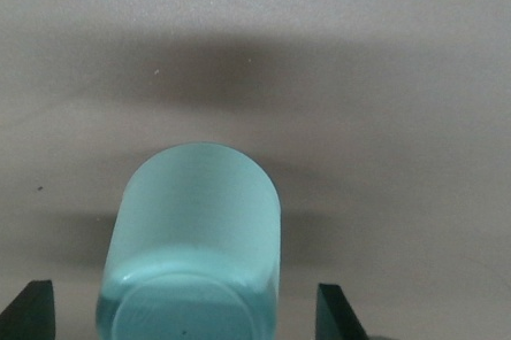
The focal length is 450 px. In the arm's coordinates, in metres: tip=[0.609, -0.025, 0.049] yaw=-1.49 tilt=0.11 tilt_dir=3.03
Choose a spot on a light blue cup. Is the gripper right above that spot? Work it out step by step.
Light blue cup: pixel (187, 309)
Spot straight below the gripper: (189, 294)
Offset right in the image ≈ 0.002 m
Offset up in the image ≈ 0.015 m (measured parallel to the ground, though from here the point appears below the landing spot)
Image right, in the arm's axes = (cos(yaw), sin(yaw)) = (cos(-1.49), sin(-1.49)) = (0.081, -0.997)
Image up, in the arm's axes = (-sin(yaw), cos(yaw)) = (0.997, 0.081)
Move = offset right × image right + offset up × image up = 0.002 × (0.081, -0.997) + 0.015 × (0.997, 0.081) = (0.015, -0.001) m
Goal = tip + move = (0.609, -0.025) + (0.015, -0.001) = (0.624, -0.026) m
Length of the move = √(0.015² + (-0.001)²) = 0.015 m
Lined up (within 0.02 m)? 0.015 < 0.02, so yes
